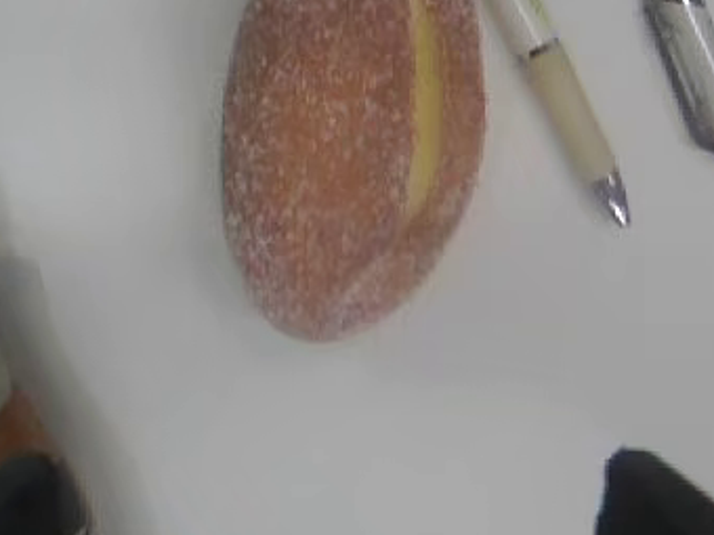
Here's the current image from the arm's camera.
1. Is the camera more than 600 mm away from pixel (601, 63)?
No
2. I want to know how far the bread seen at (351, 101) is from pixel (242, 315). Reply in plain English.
The distance separating the bread seen at (351, 101) and pixel (242, 315) is roughly 91 mm.
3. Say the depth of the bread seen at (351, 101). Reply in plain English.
The depth of the bread seen at (351, 101) is 224 mm.
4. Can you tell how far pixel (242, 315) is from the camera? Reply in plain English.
In this image, the depth of pixel (242, 315) is roughly 293 mm.
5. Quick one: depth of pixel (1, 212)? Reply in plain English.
Pixel (1, 212) sits 283 mm from the camera.
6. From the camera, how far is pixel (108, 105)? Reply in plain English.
The range from the camera to pixel (108, 105) is 281 mm.
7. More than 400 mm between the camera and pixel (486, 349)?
No
